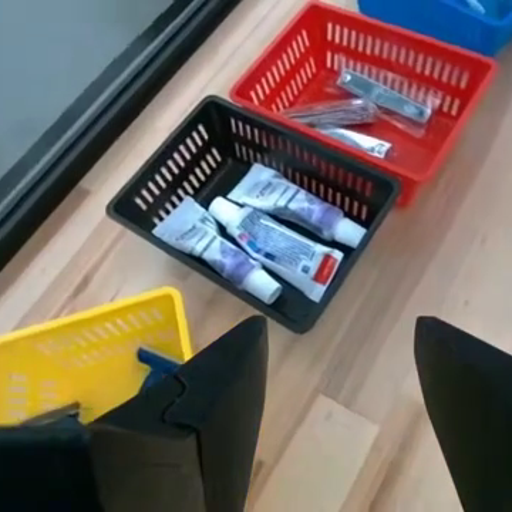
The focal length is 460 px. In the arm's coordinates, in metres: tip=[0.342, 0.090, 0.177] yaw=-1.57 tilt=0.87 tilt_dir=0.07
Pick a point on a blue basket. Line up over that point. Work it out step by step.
Blue basket: pixel (480, 26)
Going straight down, the gripper lands at: (348, 447)
Error right in the image ≈ 0.109 m
Error up in the image ≈ 0.273 m
Image right, in the arm's axes = (cos(yaw), sin(yaw)) = (cos(-1.57), sin(-1.57)) = (0.001, -1.000)
Image up, in the arm's axes = (-sin(yaw), cos(yaw)) = (1.000, 0.001)
Move = error right × image right + error up × image up = 0.109 × (0.001, -1.000) + 0.273 × (1.000, 0.001) = (0.273, -0.109) m
Target = tip + move = (0.342, 0.090) + (0.273, -0.109) = (0.615, -0.019) m
Distance to move = √(0.273² + (-0.109)²) = 0.294 m
Lined up before the move (within 0.02 m)? 0.294 ≥ 0.02, so no
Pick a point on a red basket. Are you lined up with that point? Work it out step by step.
Red basket: pixel (332, 40)
Going straight down, the gripper lands at: (348, 447)
Error right in the image ≈ 0.002 m
Error up in the image ≈ 0.293 m
Image right, in the arm's axes = (cos(yaw), sin(yaw)) = (cos(-1.57), sin(-1.57)) = (0.001, -1.000)
Image up, in the arm's axes = (-sin(yaw), cos(yaw)) = (1.000, 0.001)
Move = error right × image right + error up × image up = 0.002 × (0.001, -1.000) + 0.293 × (1.000, 0.001) = (0.293, -0.002) m
Target = tip + move = (0.342, 0.090) + (0.293, -0.002) = (0.635, 0.088) m
Distance to move = √(0.293² + (-0.002)²) = 0.293 m
Lined up (within 0.02 m)? 0.293 ≥ 0.02, so no
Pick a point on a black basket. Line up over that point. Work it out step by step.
Black basket: pixel (224, 140)
Going straight down, the gripper lands at: (348, 447)
Error right in the image ≈ -0.082 m
Error up in the image ≈ 0.211 m
Image right, in the arm's axes = (cos(yaw), sin(yaw)) = (cos(-1.57), sin(-1.57)) = (0.001, -1.000)
Image up, in the arm's axes = (-sin(yaw), cos(yaw)) = (1.000, 0.001)
Move = error right × image right + error up × image up = -0.082 × (0.001, -1.000) + 0.211 × (1.000, 0.001) = (0.211, 0.082) m
Target = tip + move = (0.342, 0.090) + (0.211, 0.082) = (0.553, 0.172) m
Distance to move = √(0.211² + 0.082²) = 0.226 m
Lined up before the move (within 0.02 m)? 0.226 ≥ 0.02, so no
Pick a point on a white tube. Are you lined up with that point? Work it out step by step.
White tube: pixel (265, 191)
Going straight down, the gripper lands at: (348, 447)
Error right in the image ≈ -0.050 m
Error up in the image ≈ 0.164 m
Image right, in the arm's axes = (cos(yaw), sin(yaw)) = (cos(-1.57), sin(-1.57)) = (0.001, -1.000)
Image up, in the arm's axes = (-sin(yaw), cos(yaw)) = (1.000, 0.001)
Move = error right × image right + error up × image up = -0.050 × (0.001, -1.000) + 0.164 × (1.000, 0.001) = (0.164, 0.050) m
Target = tip + move = (0.342, 0.090) + (0.164, 0.050) = (0.506, 0.140) m
Distance to move = √(0.164² + 0.050²) = 0.171 m
Lined up (within 0.02 m)? 0.171 ≥ 0.02, so no
